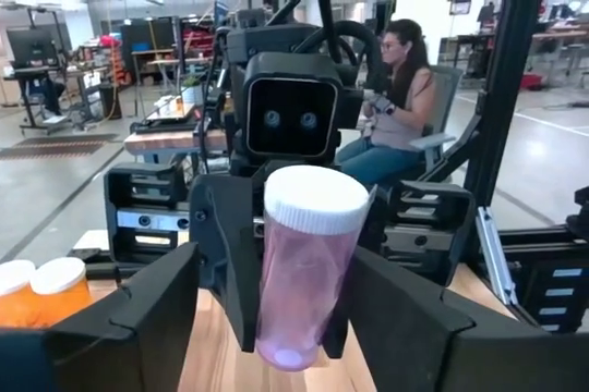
Suppose a toss meant for the pink bottle near (317, 200) hit the cap near (4, 279) instead. Did it go wide to the right or left of the target, as seen by the camera?
left
Starting above the cap near (4, 279), does the gripper need to move right in the image to reach the pink bottle near (317, 200)?
yes
